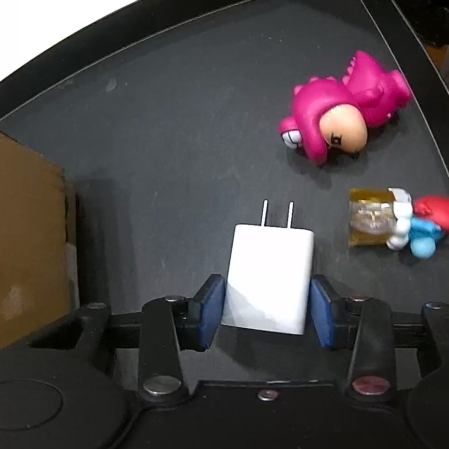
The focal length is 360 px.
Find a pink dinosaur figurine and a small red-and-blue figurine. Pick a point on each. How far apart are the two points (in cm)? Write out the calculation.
Pink dinosaur figurine: at (341, 111), depth ≈ 14.8 cm
Small red-and-blue figurine: at (415, 221), depth ≈ 13.2 cm
Offset across the image ≈ 5.3 cm
Depth offset = 14.8 − 13.2 = 1.6 cm
Distance = √(offset across the image² + depth offset²) = √(5.3² + 1.6²) = 5.5 cm
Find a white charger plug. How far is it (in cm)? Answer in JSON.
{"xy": [270, 269], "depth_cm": 12.9}
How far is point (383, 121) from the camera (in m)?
0.157
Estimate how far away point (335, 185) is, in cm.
16.9
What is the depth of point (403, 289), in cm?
14.8
